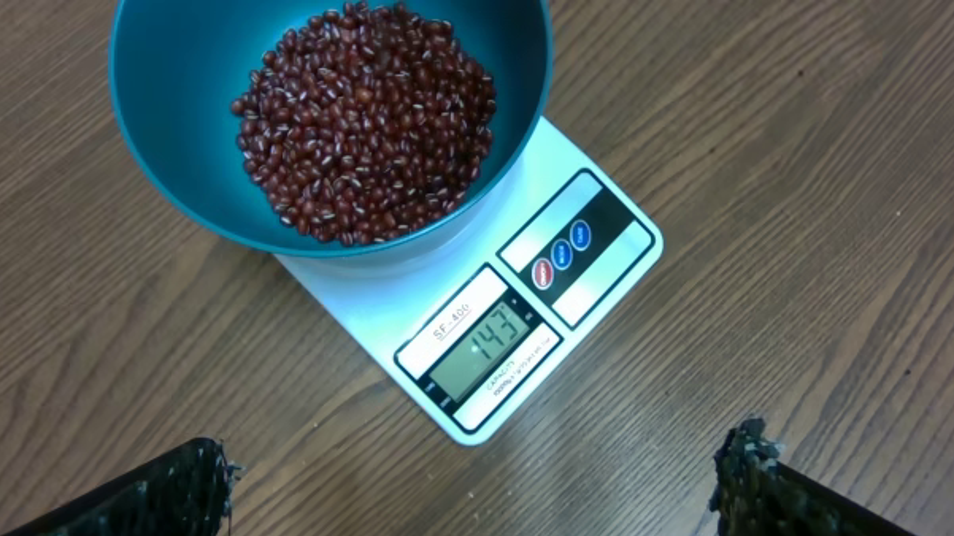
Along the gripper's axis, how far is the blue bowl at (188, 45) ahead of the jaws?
17.8 centimetres
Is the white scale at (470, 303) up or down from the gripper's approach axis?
down
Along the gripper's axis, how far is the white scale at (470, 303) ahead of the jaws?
15.8 centimetres
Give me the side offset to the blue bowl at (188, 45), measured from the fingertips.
left 12.8 centimetres
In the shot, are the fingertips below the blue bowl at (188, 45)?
yes
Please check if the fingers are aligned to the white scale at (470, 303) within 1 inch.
no
